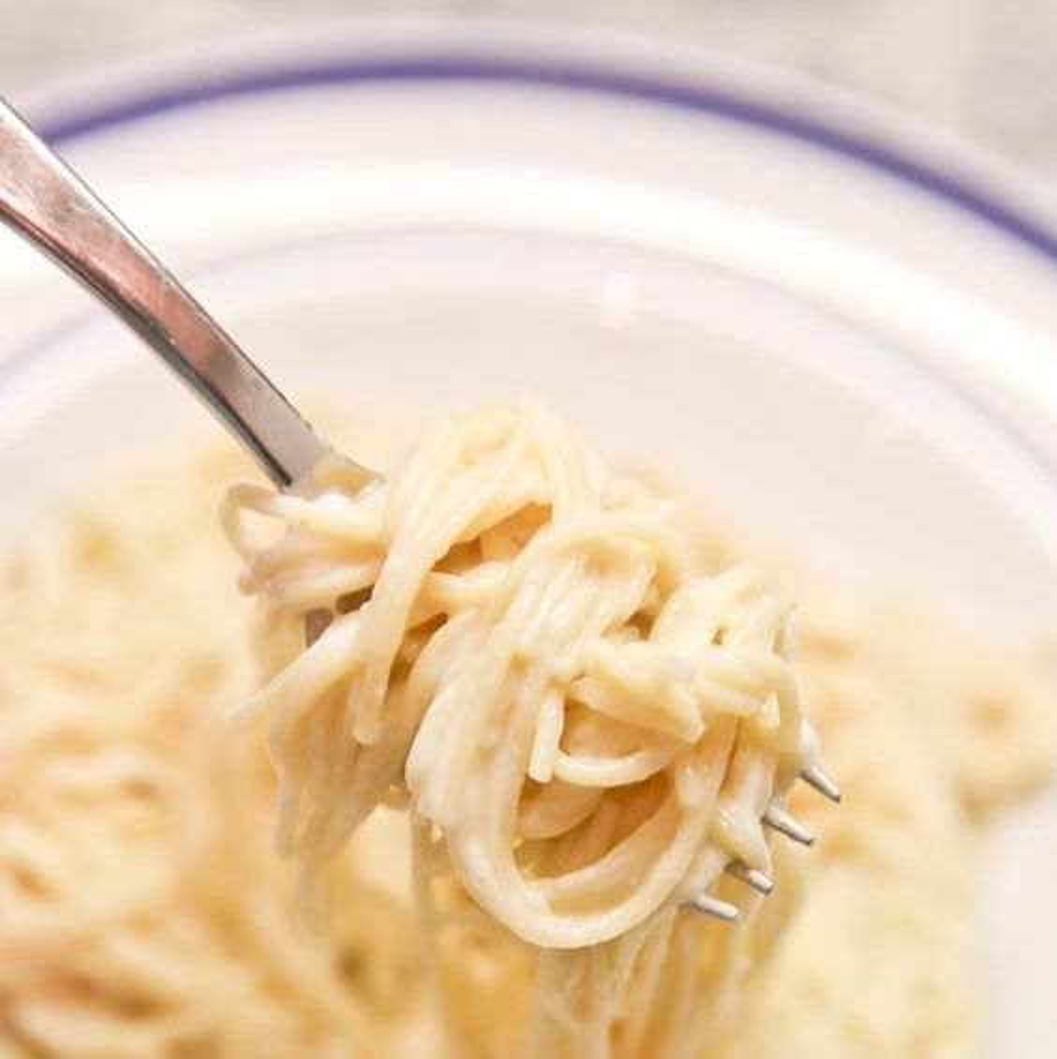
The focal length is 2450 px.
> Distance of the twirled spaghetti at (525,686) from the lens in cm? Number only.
23.6
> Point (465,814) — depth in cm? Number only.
23.7
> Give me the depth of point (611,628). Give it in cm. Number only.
24.2
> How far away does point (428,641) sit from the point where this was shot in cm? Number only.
24.4
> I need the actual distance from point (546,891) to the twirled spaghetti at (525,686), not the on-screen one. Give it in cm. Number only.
2.1
